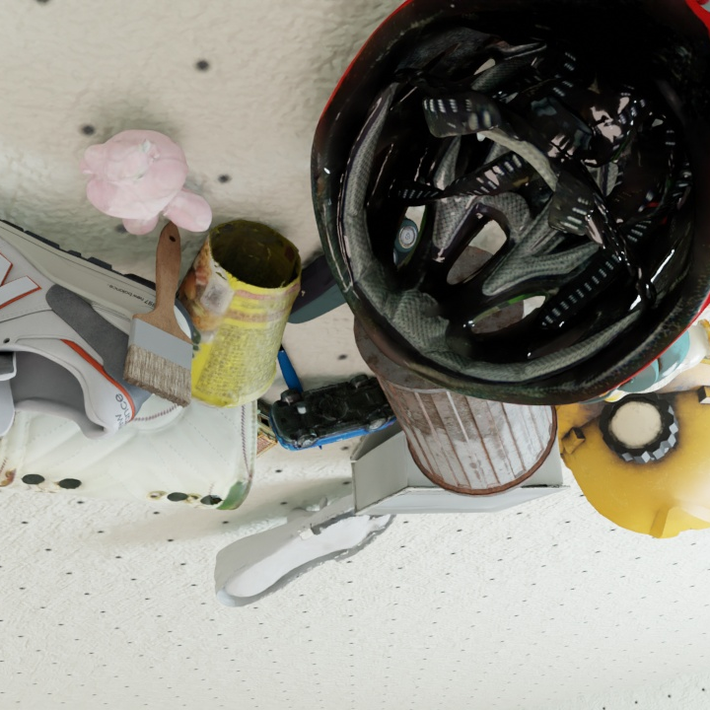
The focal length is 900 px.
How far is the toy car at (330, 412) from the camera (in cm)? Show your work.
Edge pixels: (268, 424), (387, 400)
Actual size across the line of sight ≈ 11.0 cm
Apparent size = sqrt((387 - 268)^2 + (424 - 400)^2) = 121 px
Distance = focal length * actual size / apparent size = 900 * 11.0 / 121 = 81.8 cm
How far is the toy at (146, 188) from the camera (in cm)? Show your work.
Edge pixels: (88, 200), (206, 201)
Actual size across the line of sight ≈ 7.2 cm
Apparent size = sqrt((206 - 88)^2 + (201 - 200)^2) = 118 px
Distance = focal length * actual size / apparent size = 900 * 7.2 / 118 = 54.9 cm
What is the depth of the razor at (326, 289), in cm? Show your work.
Edge pixels: (295, 301), (417, 239)
Actual size across the line of sight ≈ 10.0 cm
Apparent size = sqrt((417 - 295)^2 + (301 - 239)^2) = 137 px
Distance = focal length * actual size / apparent size = 900 * 10.0 / 137 = 65.7 cm
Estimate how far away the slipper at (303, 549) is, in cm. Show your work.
Edge pixels: (220, 601), (392, 516)
Actual size across the line of sight ≈ 22.6 cm
Apparent size = sqrt((392 - 220)^2 + (601 - 516)^2) = 192 px
Distance = focal length * actual size / apparent size = 900 * 22.6 / 192 = 105.9 cm
